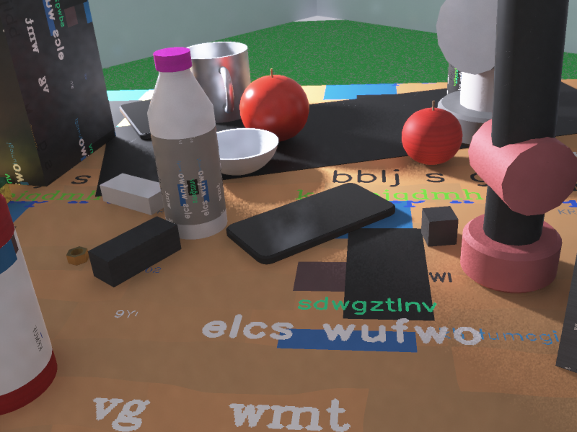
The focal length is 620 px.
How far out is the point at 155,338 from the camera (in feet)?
1.450

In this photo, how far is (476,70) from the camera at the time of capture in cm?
67.1

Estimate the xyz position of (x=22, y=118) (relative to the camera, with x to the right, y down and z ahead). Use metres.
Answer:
(-0.275, -0.101, 0.643)

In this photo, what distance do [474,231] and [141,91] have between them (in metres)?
0.660

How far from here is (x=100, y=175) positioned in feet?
2.291

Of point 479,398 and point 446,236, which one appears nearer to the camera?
point 479,398

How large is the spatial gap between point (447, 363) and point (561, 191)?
14.3cm

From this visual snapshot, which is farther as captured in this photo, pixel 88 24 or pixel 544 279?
pixel 88 24

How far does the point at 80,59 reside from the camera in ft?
2.359

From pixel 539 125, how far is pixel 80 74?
523 millimetres

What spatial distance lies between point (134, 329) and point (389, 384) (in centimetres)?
18.8

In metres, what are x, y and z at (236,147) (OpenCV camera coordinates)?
(-0.060, -0.079, 0.717)

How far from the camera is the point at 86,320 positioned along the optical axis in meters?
0.465

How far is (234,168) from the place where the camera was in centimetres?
65.0

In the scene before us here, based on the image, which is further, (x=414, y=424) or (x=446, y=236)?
(x=446, y=236)

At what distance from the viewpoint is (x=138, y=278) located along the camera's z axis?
1.676 feet

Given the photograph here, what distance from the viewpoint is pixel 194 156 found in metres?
0.525
